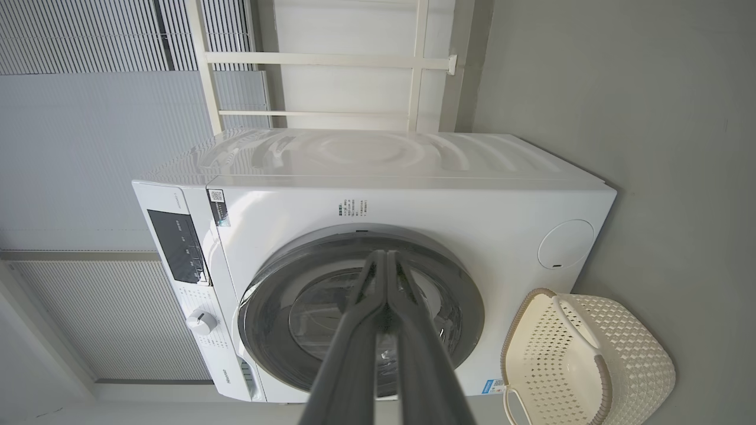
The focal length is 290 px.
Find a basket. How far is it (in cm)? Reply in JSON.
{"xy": [581, 363], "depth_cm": 56.2}
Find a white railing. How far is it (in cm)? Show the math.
Position in the image: (416, 62)
Edge pixels: (198, 66), (455, 66)
Apparent span = 455 - 198 = 257 px
True span ≈ 85.2 cm
Distance = focal length * true span / apparent span = 290 * 85.2 / 257 = 96.1 cm
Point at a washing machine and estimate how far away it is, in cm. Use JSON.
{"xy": [274, 205], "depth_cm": 43.5}
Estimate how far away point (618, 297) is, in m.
0.472
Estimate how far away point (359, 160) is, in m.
0.532
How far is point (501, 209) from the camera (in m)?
0.455
